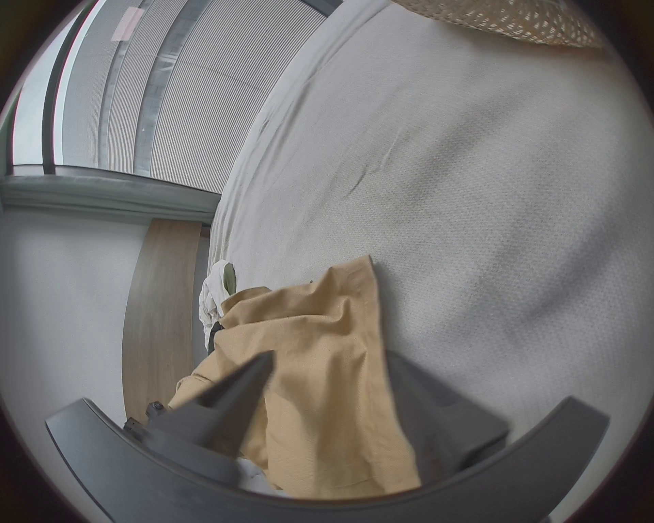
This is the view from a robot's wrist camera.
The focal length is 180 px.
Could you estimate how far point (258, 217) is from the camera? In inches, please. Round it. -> Estimated at 13 in.
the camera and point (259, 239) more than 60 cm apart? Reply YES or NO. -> NO
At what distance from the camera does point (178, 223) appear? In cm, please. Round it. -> 103 cm, roughly.
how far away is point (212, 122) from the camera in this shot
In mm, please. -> 728 mm.
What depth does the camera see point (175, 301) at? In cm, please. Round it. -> Point (175, 301) sits about 78 cm away.
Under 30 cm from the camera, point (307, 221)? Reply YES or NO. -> YES
